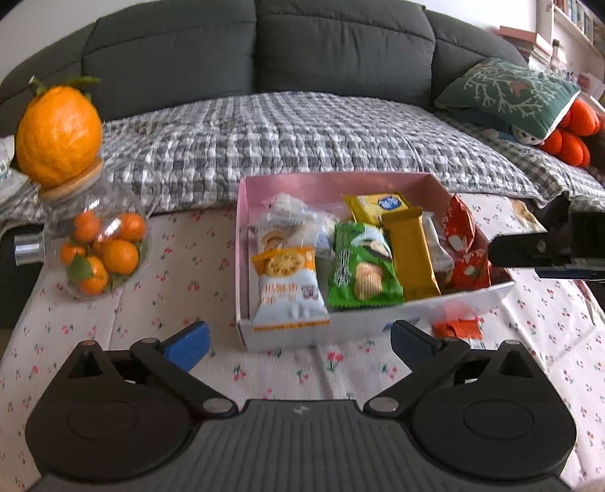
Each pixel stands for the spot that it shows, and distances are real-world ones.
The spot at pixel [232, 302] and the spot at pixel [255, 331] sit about 71 mm from each other.
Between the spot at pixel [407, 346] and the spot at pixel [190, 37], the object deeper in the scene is the spot at pixel [190, 37].
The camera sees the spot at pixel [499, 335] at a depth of 213 mm.
